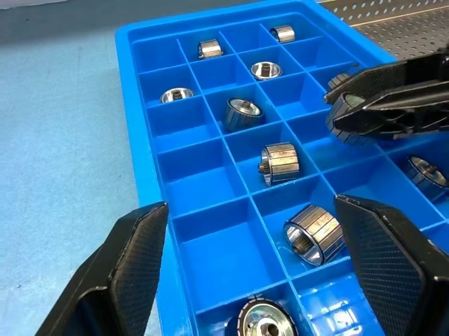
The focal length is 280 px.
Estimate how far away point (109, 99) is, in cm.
30.5
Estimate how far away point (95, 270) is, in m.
0.064
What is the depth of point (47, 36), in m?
0.399
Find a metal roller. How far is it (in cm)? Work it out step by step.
Location: (313, 232)
Edge pixels: (297, 213), (333, 257)
Size in pixels = sqrt((333 - 297)**2 + (257 - 213)**2) = 57 px
Physical size ~ 3.4 cm
Distance from the camera = focal length * physical size / size in pixels = 280 * 3.4 / 57 = 16.7 cm
